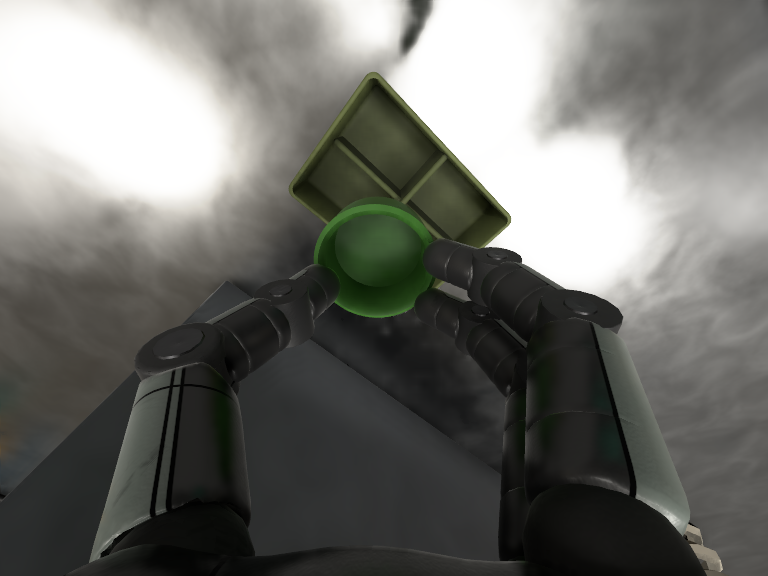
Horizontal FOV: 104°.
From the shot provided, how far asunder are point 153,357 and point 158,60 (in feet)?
0.767

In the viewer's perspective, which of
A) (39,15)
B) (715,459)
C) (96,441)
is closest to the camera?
(96,441)

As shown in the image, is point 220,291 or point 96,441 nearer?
point 96,441

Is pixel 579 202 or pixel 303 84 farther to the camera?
pixel 579 202

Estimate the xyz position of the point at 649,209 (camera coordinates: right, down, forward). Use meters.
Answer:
(0.217, -0.064, 0.244)

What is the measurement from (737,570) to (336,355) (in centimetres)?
91.5

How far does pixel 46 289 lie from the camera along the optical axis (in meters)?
0.294

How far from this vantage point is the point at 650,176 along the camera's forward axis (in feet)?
0.761

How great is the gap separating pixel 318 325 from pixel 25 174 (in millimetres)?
265

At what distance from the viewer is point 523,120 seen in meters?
0.215

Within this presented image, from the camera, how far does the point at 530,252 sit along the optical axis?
0.265m

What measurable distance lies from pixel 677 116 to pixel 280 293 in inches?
11.60

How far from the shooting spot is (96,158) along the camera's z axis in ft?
0.766

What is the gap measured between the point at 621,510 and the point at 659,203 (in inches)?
11.78

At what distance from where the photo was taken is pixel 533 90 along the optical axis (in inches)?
8.12

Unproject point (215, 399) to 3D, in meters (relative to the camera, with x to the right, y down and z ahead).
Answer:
(-0.037, 0.025, 0.066)

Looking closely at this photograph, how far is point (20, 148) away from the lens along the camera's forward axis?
9.09 inches

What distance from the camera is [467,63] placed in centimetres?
20.0

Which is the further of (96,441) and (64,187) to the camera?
(64,187)

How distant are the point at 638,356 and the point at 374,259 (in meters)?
0.338

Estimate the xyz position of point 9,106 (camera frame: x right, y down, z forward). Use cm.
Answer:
(-27.2, -13.2, 21.7)

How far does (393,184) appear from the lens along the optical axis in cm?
22.9

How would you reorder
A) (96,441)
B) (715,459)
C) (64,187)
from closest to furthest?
1. (96,441)
2. (64,187)
3. (715,459)
